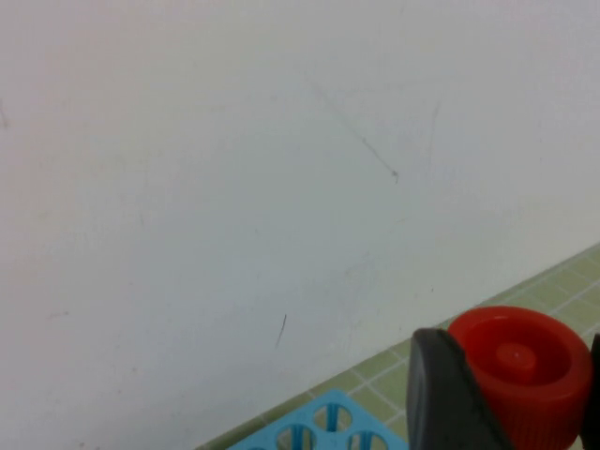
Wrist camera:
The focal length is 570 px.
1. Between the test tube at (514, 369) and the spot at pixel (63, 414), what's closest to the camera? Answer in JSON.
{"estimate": "test tube at (514, 369)"}
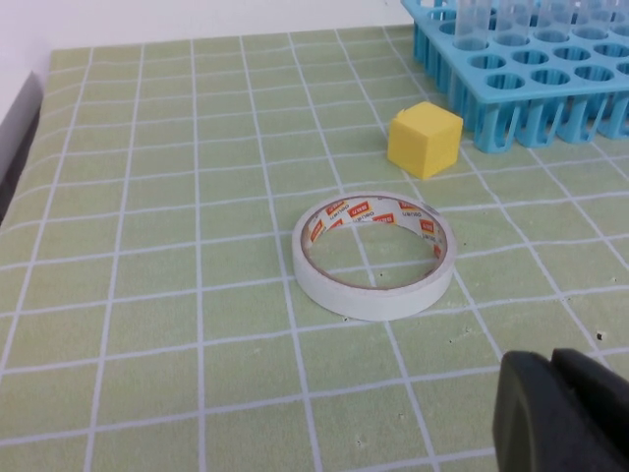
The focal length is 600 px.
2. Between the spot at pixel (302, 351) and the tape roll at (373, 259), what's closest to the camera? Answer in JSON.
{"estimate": "spot at pixel (302, 351)"}
